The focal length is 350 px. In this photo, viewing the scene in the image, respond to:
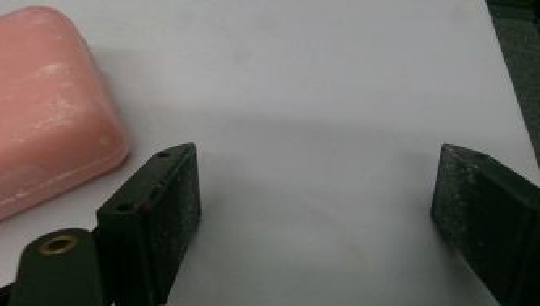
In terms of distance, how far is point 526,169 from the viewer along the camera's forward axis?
0.112 m

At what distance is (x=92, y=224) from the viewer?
10.7 cm

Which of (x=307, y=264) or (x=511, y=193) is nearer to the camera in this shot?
(x=511, y=193)

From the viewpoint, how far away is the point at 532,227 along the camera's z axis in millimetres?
61

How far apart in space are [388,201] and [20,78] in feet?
0.359

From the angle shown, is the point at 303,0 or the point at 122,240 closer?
the point at 122,240

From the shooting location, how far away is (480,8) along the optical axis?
0.148m

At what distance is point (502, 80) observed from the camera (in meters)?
0.130

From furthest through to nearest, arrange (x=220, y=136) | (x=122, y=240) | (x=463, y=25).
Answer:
1. (x=463, y=25)
2. (x=220, y=136)
3. (x=122, y=240)

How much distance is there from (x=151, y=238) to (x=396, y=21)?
13.0 cm

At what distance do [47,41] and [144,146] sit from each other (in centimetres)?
4.0

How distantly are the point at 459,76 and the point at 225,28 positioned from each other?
94mm

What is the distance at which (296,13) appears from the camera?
0.147 metres

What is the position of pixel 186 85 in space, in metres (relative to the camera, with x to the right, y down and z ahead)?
(-0.030, -0.025, 0.131)

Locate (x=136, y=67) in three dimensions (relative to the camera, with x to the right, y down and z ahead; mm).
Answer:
(-50, -32, 135)

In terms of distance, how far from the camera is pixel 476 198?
75 mm

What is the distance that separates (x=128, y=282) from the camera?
0.215 ft

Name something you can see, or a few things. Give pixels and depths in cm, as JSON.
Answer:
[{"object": "pink bar", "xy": [16, 110], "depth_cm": 9.1}]
